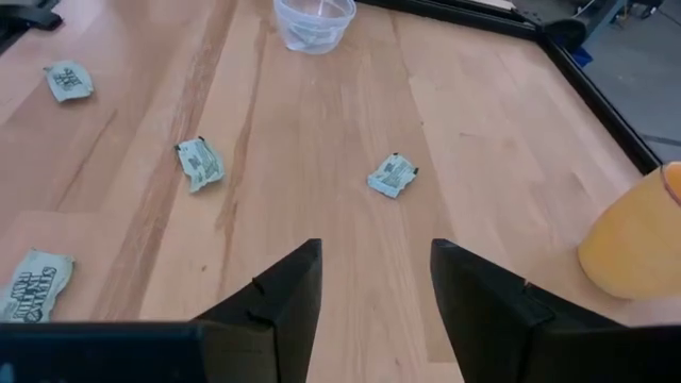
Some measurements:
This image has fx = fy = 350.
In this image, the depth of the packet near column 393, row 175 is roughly 32.3 cm.
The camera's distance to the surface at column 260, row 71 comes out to 39.0 cm.
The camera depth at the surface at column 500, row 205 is 34.1 cm.
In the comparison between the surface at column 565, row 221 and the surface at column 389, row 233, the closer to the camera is the surface at column 389, row 233.
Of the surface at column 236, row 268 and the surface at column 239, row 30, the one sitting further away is the surface at column 239, row 30.
